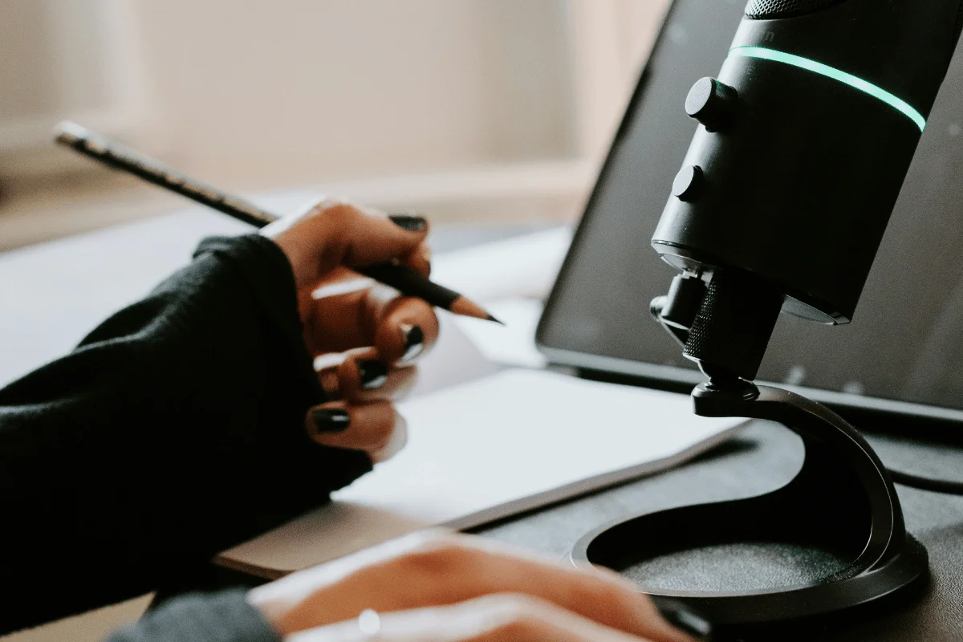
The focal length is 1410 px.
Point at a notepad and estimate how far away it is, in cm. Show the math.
Location: (494, 462)
Edge pixels: (221, 554), (741, 420)
Apparent size = sqrt((741 - 221)^2 + (554 - 420)^2) = 537 px
Physical size: about 17.6 cm
Distance from the camera = focal length * physical size / apparent size = 1410 * 17.6 / 537 = 46.2 cm
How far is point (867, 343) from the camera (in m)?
0.45
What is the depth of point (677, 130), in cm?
52.1
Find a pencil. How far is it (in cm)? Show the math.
Location: (246, 213)
Edge pixels: (58, 128), (497, 321)
Apparent size = sqrt((497 - 58)^2 + (321 - 128)^2) = 480 px
Physical size: about 17.2 cm
Distance from the camera = focal length * physical size / apparent size = 1410 * 17.2 / 480 = 50.5 cm
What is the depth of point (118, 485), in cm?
41.6
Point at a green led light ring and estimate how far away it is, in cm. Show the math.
Location: (835, 76)
Edge pixels: (737, 47), (925, 120)
Apparent size = sqrt((925 - 737)^2 + (120 - 47)^2) = 202 px
Physical size: about 5.1 cm
Distance from the camera = focal length * physical size / apparent size = 1410 * 5.1 / 202 = 35.6 cm
